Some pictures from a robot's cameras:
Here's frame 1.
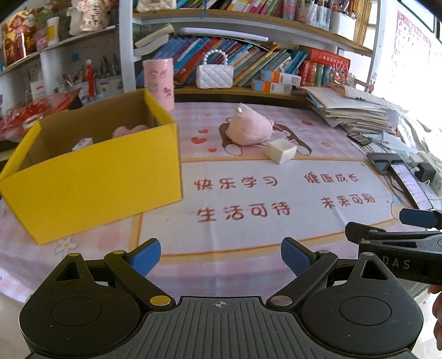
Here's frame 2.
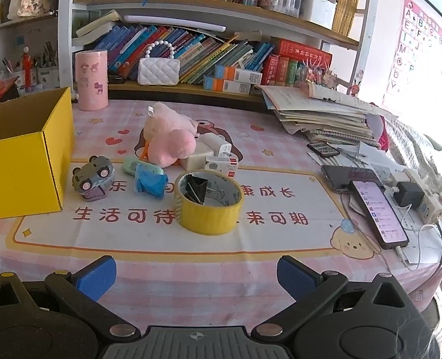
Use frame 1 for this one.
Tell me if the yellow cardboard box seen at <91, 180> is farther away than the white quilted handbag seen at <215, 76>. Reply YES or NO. NO
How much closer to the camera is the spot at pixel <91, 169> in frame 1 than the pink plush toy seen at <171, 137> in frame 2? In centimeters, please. 18.2 centimetres
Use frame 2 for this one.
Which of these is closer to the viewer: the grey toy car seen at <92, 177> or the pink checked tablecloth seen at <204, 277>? The pink checked tablecloth
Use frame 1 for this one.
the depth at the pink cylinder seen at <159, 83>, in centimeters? Approx. 49.1 centimetres
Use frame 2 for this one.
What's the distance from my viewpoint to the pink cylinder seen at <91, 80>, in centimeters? Approx. 53.8 centimetres
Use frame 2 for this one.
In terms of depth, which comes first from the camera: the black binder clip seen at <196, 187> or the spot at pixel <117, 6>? The black binder clip seen at <196, 187>
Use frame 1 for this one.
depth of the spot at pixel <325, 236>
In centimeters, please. Approx. 25.6 centimetres
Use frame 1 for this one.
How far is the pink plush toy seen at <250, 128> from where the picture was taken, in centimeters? Approx. 38.1 centimetres
